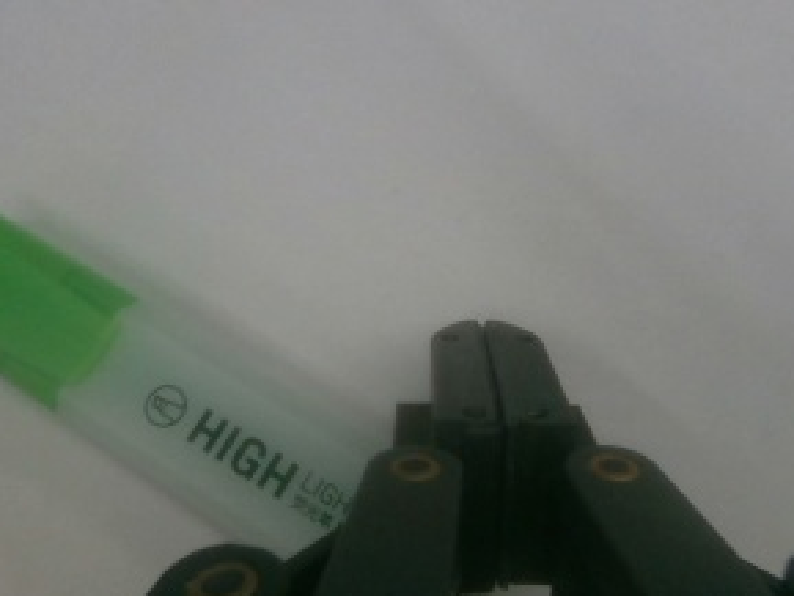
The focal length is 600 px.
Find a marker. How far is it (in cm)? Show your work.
Location: (259, 462)
Edges: (90, 439), (167, 319)
Apparent size = √((167 − 90)² + (439 − 319)²) = 143 px
Actual size ≈ 2.7 cm
Depth = focal length × actual size ÷ apparent size = 600 × 2.7 ÷ 143 = 11.3 cm
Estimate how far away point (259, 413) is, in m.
0.112
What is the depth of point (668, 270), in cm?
12.4
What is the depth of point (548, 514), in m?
0.079
